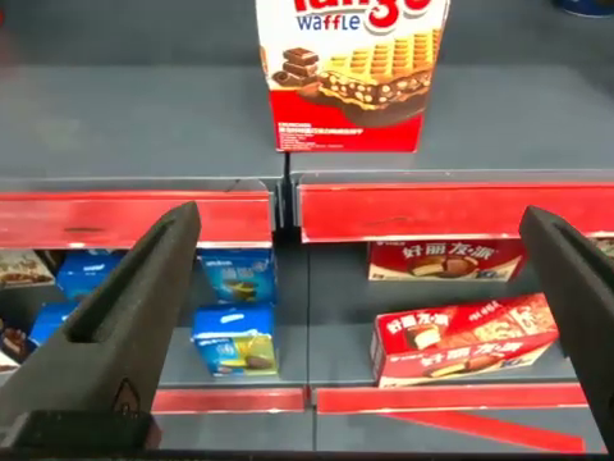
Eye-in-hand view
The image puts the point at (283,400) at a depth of 559 mm.
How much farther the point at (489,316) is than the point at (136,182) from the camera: 195 mm.
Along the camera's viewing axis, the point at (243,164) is 267 mm out.
